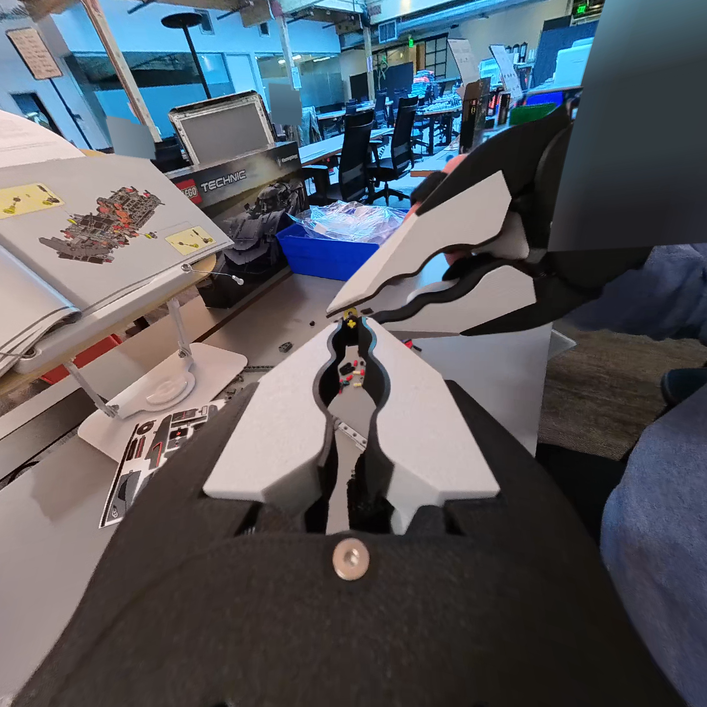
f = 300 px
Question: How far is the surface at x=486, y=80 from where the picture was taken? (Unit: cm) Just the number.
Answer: 154.9

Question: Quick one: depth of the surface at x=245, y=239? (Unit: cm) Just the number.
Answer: 66.8

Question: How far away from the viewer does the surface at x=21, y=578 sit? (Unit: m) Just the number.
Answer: 0.299

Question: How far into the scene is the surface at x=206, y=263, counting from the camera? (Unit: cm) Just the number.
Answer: 45.2

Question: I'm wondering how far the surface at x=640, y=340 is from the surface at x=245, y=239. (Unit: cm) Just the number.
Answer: 183.2

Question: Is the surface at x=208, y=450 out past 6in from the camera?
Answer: No.

